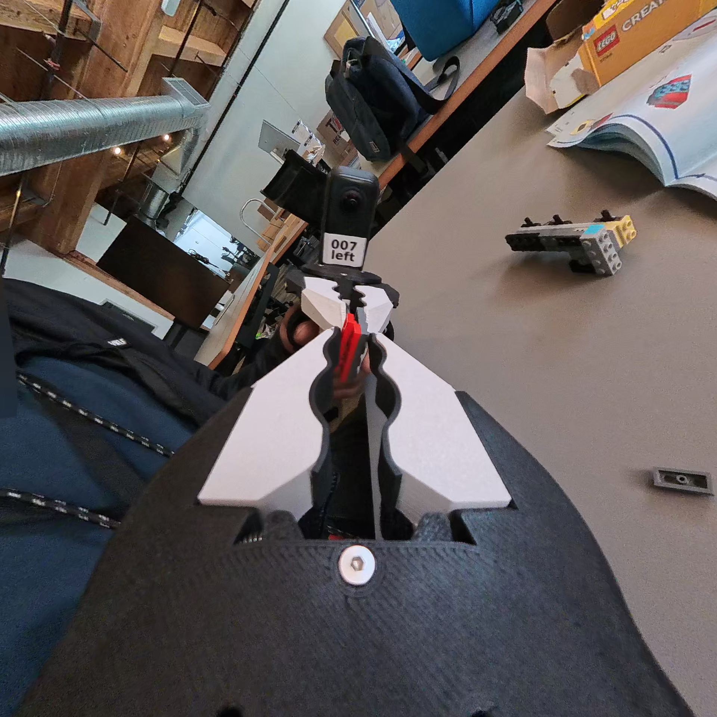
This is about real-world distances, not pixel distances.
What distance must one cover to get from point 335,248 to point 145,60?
5.216 m

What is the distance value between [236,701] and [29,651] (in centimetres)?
20.4

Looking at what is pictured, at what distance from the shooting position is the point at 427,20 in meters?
1.066

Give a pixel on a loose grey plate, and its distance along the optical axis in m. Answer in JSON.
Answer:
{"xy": [683, 481], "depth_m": 0.120}

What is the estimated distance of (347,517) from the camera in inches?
9.60

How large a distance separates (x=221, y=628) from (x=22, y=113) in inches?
153.02

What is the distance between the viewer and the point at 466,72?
79.1 cm

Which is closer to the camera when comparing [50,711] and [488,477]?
[50,711]

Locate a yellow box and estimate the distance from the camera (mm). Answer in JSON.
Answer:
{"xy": [620, 42], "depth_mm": 264}

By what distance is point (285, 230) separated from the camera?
2840 mm

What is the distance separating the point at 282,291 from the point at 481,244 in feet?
15.424

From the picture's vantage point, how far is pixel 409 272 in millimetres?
383

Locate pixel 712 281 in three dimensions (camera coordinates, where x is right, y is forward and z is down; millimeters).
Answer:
(174, 148, -38)

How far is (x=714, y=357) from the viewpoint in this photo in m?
0.134

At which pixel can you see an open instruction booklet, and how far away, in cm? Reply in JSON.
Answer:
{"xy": [659, 128], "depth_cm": 17.7}

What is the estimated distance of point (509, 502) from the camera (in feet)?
0.213

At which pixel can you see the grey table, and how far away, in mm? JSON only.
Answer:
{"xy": [504, 368], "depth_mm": 208}

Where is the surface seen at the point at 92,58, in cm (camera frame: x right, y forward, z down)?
(-291.4, 329.9, -329.1)

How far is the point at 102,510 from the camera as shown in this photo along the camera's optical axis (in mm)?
198

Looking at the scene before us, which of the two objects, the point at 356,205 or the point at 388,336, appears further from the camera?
the point at 388,336

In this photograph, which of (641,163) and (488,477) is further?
(641,163)
